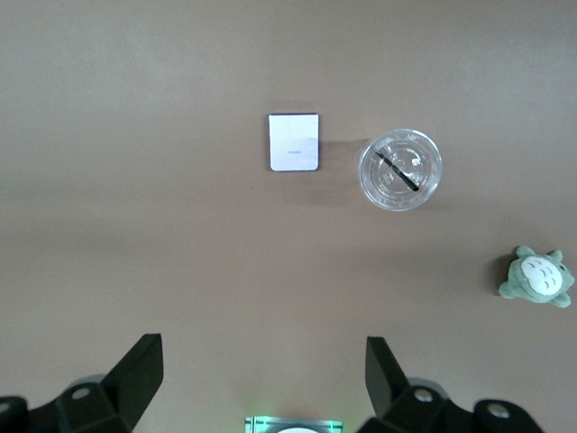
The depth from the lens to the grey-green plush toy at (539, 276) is 54.6 centimetres.
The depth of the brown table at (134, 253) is 60.0 centimetres.
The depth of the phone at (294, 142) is 54.1 centimetres.
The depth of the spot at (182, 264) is 60.5 centimetres.
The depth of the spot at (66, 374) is 67.1 centimetres.
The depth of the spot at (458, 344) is 64.3 centimetres.
